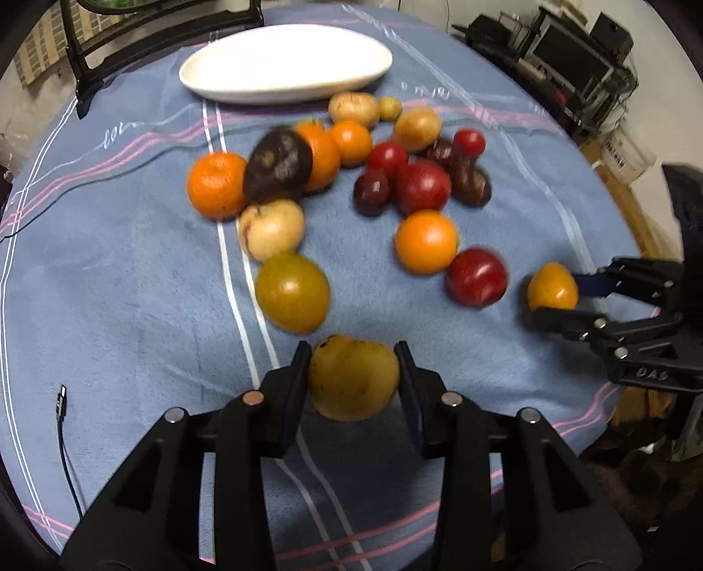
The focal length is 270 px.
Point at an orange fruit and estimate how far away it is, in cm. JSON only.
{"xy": [425, 238], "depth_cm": 14.6}
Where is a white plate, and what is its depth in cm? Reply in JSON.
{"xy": [291, 62], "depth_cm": 25.5}
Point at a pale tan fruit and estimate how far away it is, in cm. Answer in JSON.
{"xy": [352, 375], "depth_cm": 9.5}
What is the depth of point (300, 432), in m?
0.120
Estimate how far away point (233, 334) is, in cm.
13.7
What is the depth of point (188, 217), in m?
0.162
